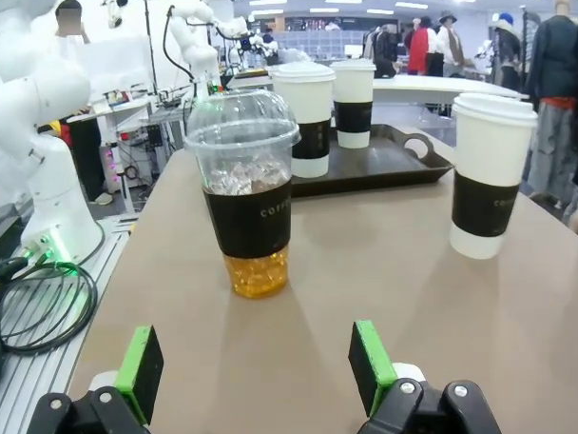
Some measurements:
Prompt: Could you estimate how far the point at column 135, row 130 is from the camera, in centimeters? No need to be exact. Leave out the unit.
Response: 232

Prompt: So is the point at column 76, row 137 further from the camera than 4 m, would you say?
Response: no

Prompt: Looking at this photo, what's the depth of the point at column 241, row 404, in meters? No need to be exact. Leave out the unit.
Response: 0.21

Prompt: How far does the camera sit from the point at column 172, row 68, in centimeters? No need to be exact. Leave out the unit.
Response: 240

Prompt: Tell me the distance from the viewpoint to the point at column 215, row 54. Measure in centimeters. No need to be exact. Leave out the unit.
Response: 229

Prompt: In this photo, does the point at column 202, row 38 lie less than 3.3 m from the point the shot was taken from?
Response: yes

